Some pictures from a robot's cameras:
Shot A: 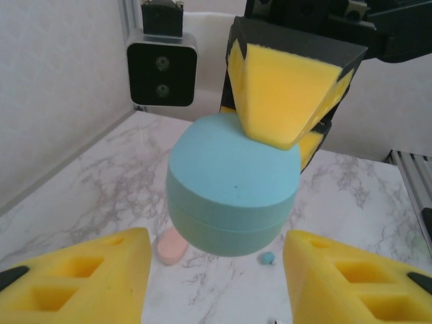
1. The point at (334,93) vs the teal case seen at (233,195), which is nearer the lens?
the teal case seen at (233,195)
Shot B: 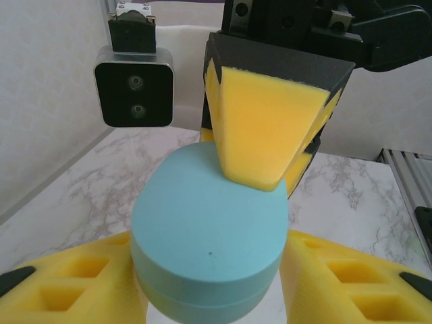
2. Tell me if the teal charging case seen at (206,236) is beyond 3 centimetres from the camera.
yes
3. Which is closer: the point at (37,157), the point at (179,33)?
the point at (179,33)
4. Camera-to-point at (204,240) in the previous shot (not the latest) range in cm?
7.1 centimetres
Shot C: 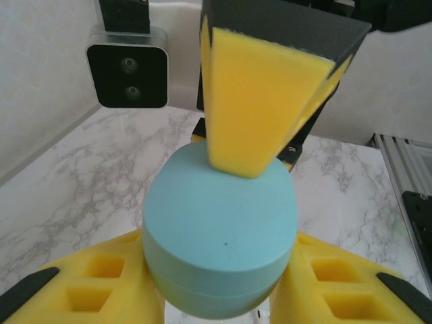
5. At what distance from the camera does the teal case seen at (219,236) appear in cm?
5.9 centimetres
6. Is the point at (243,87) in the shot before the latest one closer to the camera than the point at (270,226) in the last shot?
no
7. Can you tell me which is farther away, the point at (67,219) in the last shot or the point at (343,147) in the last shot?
the point at (343,147) in the last shot
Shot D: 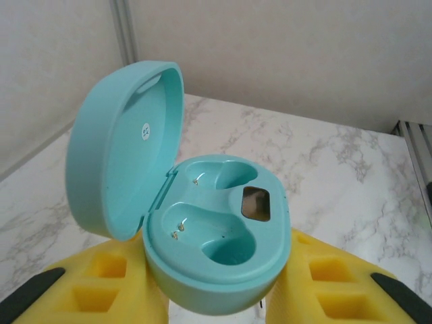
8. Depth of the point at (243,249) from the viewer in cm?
7.2 centimetres
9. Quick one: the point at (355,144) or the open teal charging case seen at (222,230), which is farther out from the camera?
the point at (355,144)
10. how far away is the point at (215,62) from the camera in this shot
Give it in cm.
70.6 centimetres
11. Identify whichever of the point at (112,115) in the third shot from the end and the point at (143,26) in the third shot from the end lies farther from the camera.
the point at (112,115) in the third shot from the end
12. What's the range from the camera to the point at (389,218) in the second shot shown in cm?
49.4 centimetres
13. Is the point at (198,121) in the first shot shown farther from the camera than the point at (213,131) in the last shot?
no
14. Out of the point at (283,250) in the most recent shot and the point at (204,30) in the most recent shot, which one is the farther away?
the point at (204,30) in the most recent shot
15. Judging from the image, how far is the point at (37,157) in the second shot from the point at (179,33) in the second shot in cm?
52.0 centimetres
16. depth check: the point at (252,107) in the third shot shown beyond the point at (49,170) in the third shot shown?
no
